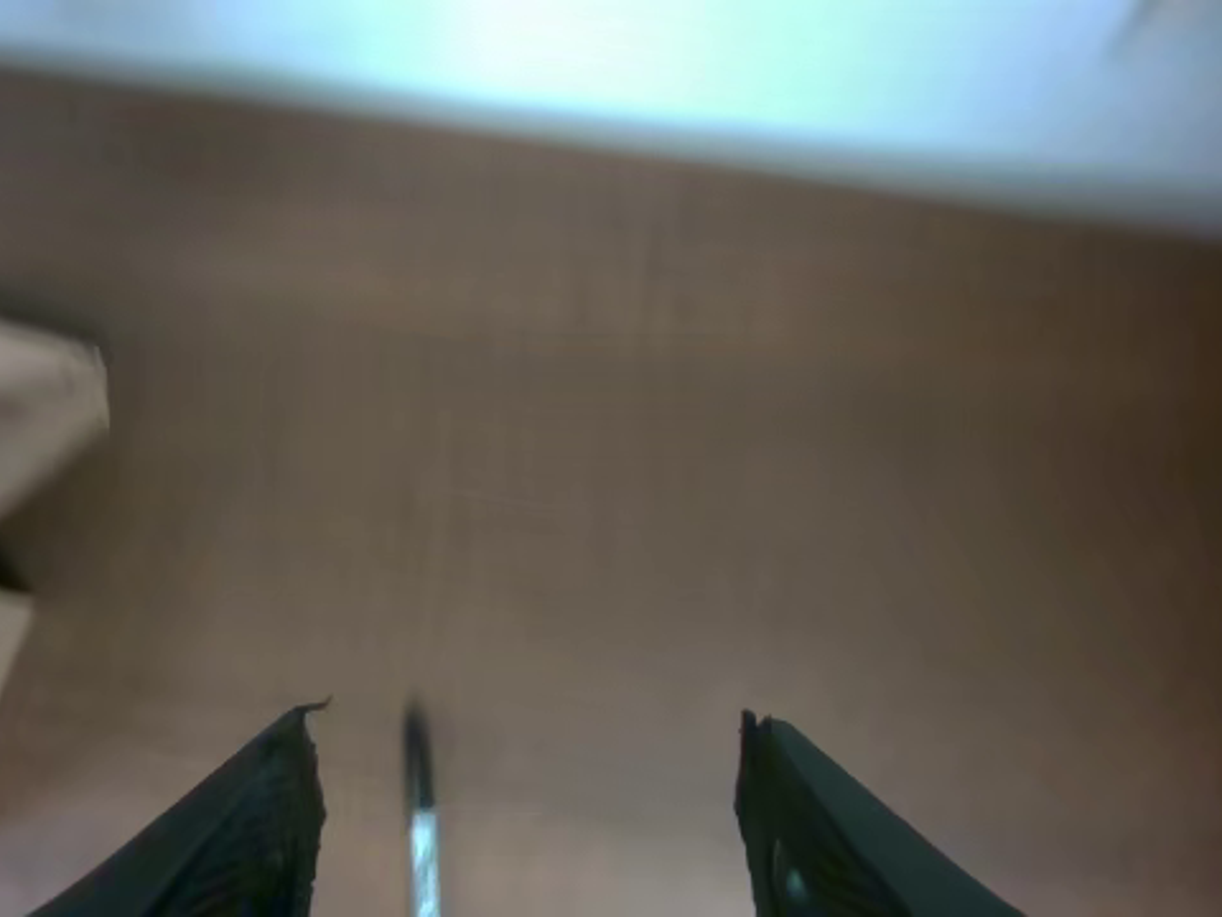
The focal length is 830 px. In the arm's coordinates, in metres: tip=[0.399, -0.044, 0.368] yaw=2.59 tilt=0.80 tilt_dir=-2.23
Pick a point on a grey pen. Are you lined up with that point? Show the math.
Grey pen: pixel (421, 778)
Going straight down, the gripper lands at: (462, 766)
Error right in the picture ≈ -0.021 m
Error up in the picture ≈ -0.006 m
Picture right, in the arm's axes = (cos(yaw), sin(yaw)) = (cos(2.59), sin(2.59)) = (-0.852, 0.524)
Picture up, in the arm's axes = (-sin(yaw), cos(yaw)) = (-0.524, -0.852)
Move = error right × picture right + error up × picture up = -0.021 × (-0.852, 0.524) + (-0.006) × (-0.524, -0.852) = (0.021, -0.006) m
Target = tip + move = (0.399, -0.044) + (0.021, -0.006) = (0.420, -0.050) m
Length of the move = √(0.021² + (-0.006)²) = 0.022 m
Lined up (within 0.02 m)? 0.022 ≥ 0.02, so no
